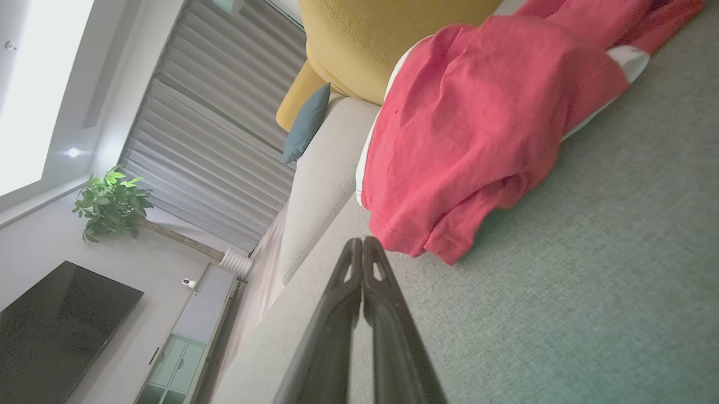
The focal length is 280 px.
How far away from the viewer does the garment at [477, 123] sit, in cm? The range from the camera to the garment at [477, 123] is 16 centimetres.
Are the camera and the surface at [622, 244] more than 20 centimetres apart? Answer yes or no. No.
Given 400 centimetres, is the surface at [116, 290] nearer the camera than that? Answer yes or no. Yes.
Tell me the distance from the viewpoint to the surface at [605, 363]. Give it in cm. From the look of it, the surface at [605, 363] is 11 centimetres from the camera.
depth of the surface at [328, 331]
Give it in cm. From the lens, the surface at [328, 331] is about 7 centimetres away.
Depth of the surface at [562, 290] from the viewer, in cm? From the viewpoint of this photo, the surface at [562, 290] is 14 centimetres away.
